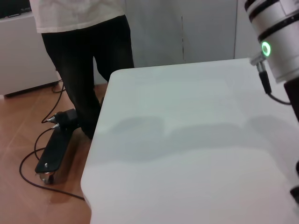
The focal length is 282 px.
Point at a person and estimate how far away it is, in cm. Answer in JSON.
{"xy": [86, 51], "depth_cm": 133.5}
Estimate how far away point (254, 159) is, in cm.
40.0
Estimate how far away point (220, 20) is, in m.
1.821
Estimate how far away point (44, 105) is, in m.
2.079
